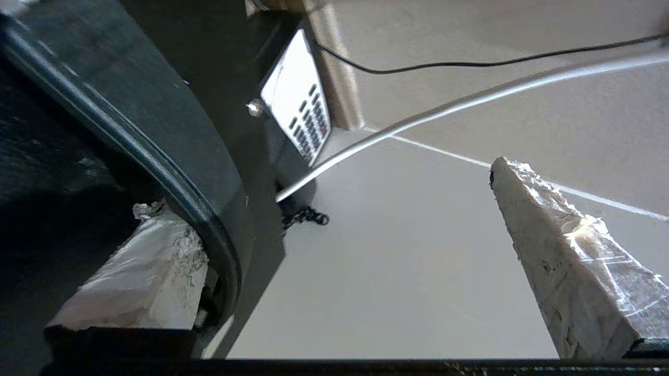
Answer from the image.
Q1. Does the surface at [352, 224] or the surface at [546, 135] sit farther from the camera?
A1. The surface at [352, 224]

Q2. How long would a straight line from the surface at [447, 245] to the surface at [652, 219] be? Roughly is fine.
A2. 23 cm

Q3. Of the surface at [447, 245] and the surface at [644, 146], which lies nearer to the camera?
A3. The surface at [644, 146]

Q4. Report the point-to-point distance between the surface at [644, 146] and the surface at [550, 37]. Roughly is fine.
A4. 16 cm

Q5. Can you tell how far the surface at [632, 221] is from the camera? Roughly is fine.
A5. 38 cm

